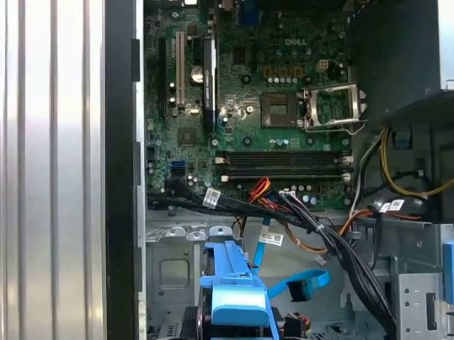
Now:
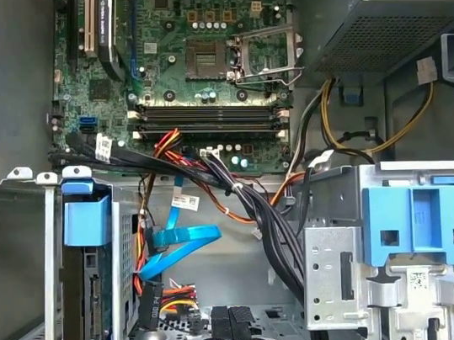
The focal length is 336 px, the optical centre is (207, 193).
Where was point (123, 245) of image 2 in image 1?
hidden
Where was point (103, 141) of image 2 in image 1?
[212, 192]
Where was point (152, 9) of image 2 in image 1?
[230, 64]
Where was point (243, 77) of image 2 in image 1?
[311, 126]
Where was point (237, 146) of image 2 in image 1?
[308, 187]
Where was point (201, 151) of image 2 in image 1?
[281, 192]
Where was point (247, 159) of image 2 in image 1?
[315, 197]
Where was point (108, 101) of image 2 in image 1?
[194, 146]
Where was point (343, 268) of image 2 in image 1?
[428, 305]
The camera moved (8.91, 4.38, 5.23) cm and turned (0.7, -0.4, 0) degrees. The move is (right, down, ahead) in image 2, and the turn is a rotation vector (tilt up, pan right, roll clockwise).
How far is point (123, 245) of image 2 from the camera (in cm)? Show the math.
In image 1: hidden, so can't triangulate
Depth ≈ 22.6 cm
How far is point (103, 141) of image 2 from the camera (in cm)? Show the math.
In image 1: (212, 192)
Lens distortion: small
With the camera's turn undone = (212, 192) rotated by (-0.7, 0.4, 0) degrees = (214, 196)
Disparity in x = 214 - 103 = 111 px
Pixels from centre = 214 - 207 = 7 px
Depth = (focal length * move right - pixels from centre * move ahead) / disparity = (336 * 8.91 - 7 * 5.23) / 111 = (2993.76 - 36.61) / 111 = 2957.15 / 111 = 26.6 cm
